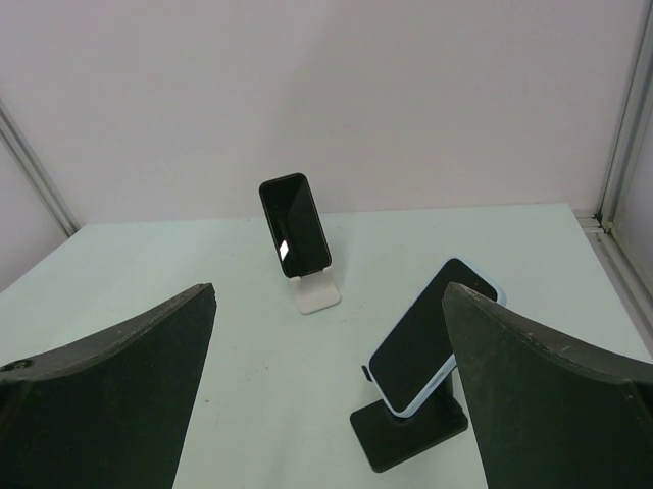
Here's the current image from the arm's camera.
which direction should the gripper slide sideways so it gets closer to the black phone stand near (391, 440)?
Right
quick one: in the image, would the white-edged phone go down or up to get to the black phone stand near (391, 440)?
Down
What direction should the gripper shift laterally to get closer to the white-edged phone?
Right
